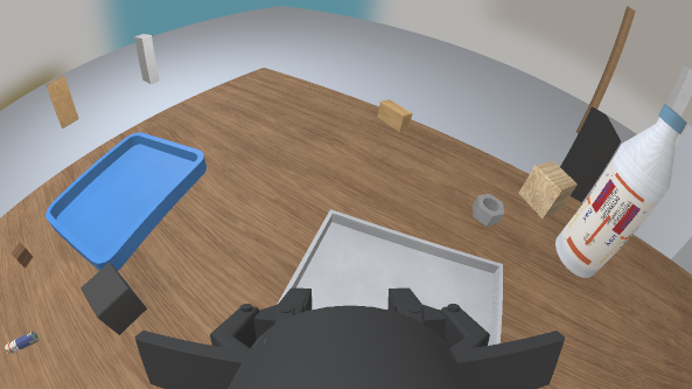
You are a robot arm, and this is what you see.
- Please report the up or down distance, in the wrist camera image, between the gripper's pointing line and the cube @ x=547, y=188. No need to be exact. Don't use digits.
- Up four centimetres
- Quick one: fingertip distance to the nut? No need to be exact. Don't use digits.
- Twenty-two centimetres
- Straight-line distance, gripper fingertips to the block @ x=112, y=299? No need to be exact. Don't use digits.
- Eighteen centimetres
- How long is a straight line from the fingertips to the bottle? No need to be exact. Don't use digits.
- Twenty-seven centimetres
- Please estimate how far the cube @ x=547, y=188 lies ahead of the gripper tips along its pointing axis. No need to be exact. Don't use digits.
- Eighteen centimetres
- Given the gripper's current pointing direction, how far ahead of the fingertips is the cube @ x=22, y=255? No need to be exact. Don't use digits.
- Four centimetres
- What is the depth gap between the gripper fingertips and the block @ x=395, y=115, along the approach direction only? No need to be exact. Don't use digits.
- Thirty centimetres
